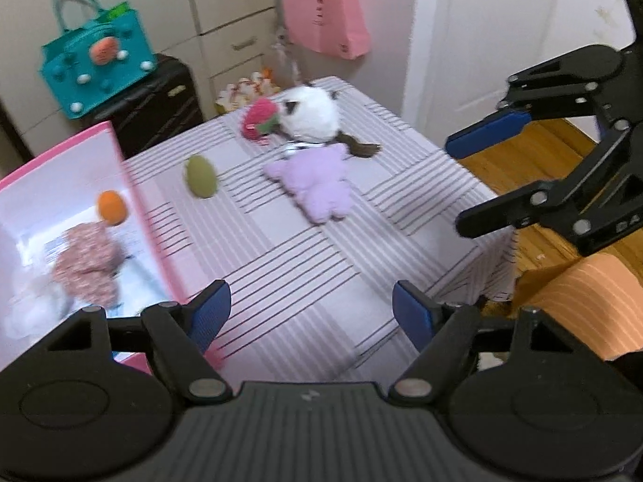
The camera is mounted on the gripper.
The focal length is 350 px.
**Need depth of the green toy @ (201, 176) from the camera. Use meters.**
Somewhere near 0.391 meters.

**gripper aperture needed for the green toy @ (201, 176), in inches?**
Best guess: 1.6 inches.

